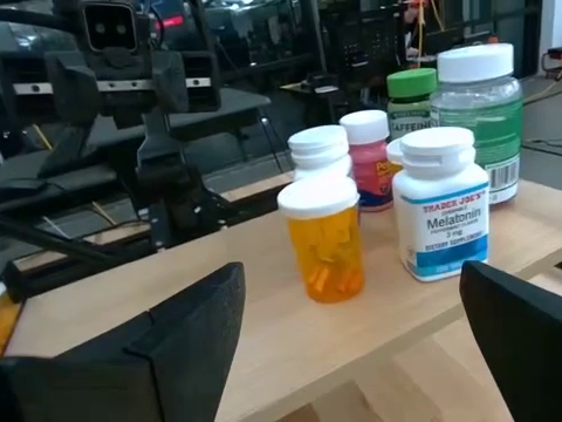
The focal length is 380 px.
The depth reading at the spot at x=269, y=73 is three hundred forty-one centimetres.
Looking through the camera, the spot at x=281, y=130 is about three hundred forty-four centimetres away.
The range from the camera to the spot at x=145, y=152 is sixty-two centimetres.
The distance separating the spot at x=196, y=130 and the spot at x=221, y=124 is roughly seven centimetres.
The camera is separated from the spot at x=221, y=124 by one hundred two centimetres.
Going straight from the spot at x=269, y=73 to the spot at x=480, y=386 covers three hundred forty-one centimetres.
